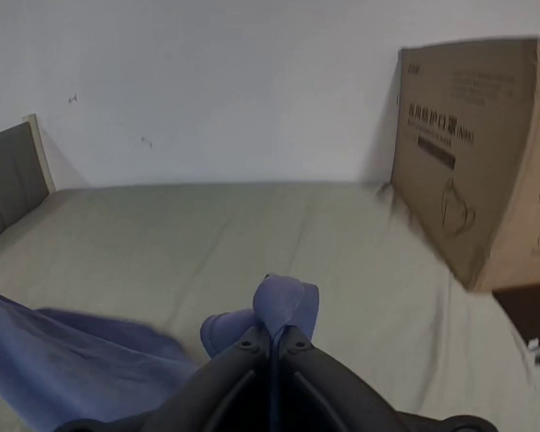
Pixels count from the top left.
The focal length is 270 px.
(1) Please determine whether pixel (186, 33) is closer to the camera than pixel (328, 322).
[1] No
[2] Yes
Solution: [1]
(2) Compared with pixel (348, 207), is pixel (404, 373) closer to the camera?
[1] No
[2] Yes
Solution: [2]
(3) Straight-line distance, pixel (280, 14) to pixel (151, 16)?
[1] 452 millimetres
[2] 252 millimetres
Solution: [1]
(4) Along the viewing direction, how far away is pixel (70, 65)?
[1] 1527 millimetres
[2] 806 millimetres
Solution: [2]
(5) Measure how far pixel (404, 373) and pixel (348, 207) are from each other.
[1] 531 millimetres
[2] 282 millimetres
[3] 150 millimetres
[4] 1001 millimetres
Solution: [1]
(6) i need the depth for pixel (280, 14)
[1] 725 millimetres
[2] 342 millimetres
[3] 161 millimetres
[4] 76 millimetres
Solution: [1]
